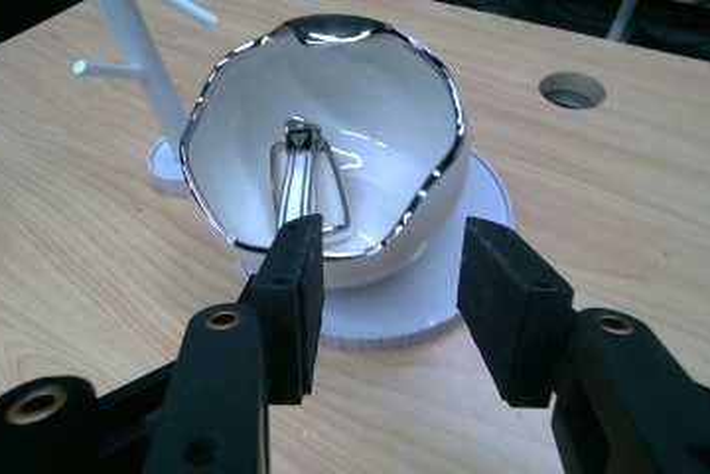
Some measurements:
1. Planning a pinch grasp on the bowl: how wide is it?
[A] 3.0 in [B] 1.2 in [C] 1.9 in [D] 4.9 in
[D] 4.9 in
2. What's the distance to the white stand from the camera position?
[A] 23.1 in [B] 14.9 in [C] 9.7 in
[C] 9.7 in
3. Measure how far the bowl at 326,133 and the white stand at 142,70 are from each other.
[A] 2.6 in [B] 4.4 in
[B] 4.4 in
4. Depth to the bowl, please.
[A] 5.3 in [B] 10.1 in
[B] 10.1 in
